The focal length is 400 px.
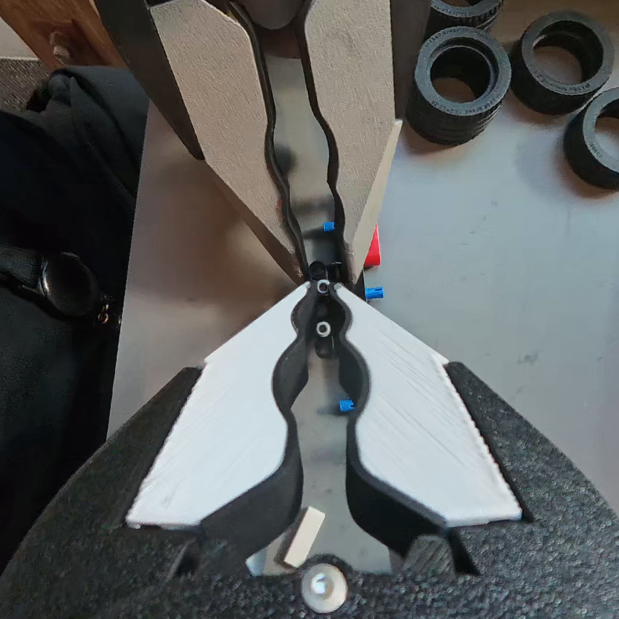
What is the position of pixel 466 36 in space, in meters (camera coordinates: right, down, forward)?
(0.068, -0.115, 0.176)

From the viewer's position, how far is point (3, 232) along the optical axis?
189 mm

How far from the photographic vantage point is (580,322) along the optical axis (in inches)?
6.94

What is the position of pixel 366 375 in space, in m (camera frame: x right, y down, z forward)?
(0.014, 0.016, 0.094)

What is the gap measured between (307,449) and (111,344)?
0.416 feet

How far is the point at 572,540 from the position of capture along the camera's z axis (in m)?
0.06

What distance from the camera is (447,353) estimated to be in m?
0.18

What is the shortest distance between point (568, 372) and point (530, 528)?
0.14 m

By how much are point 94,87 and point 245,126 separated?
0.28 metres

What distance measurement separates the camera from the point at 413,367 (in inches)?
3.71

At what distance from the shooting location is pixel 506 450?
0.07m

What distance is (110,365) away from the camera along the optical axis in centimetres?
22.5

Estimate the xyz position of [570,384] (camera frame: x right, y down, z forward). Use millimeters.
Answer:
(116, 34, 172)

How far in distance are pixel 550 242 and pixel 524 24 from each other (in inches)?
4.31

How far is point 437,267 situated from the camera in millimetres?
184

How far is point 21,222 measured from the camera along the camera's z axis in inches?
7.79
